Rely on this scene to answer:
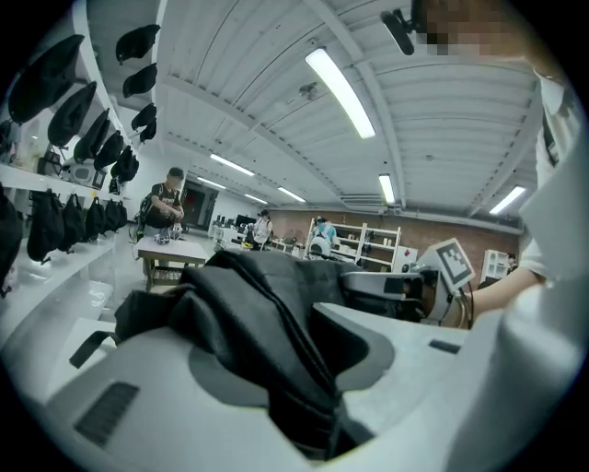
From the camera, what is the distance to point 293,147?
8.721 feet

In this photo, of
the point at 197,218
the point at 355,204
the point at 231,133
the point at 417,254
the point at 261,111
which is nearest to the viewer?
the point at 261,111

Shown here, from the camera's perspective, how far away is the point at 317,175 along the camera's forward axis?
3.395 meters

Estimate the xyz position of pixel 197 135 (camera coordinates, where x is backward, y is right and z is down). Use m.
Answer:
(-2.484, -2.290, -2.419)

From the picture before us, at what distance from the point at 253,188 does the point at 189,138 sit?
3.009 m

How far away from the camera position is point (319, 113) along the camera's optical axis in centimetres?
163.4

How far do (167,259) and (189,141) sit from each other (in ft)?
11.962

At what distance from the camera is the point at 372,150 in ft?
6.833

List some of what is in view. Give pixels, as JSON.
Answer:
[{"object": "seated person", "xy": [166, 199]}]

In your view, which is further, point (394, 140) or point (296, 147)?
point (296, 147)

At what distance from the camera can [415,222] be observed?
3.255 m

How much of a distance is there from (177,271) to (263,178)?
4.041 meters

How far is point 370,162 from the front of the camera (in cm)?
242.5

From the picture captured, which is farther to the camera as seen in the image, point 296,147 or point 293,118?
point 296,147

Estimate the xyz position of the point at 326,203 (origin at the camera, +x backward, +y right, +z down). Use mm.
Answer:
(-4910, 1207, -1198)

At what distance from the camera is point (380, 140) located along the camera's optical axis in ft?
5.816

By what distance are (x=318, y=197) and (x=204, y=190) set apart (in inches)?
170.34

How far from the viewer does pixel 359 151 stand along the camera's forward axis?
87.71 inches
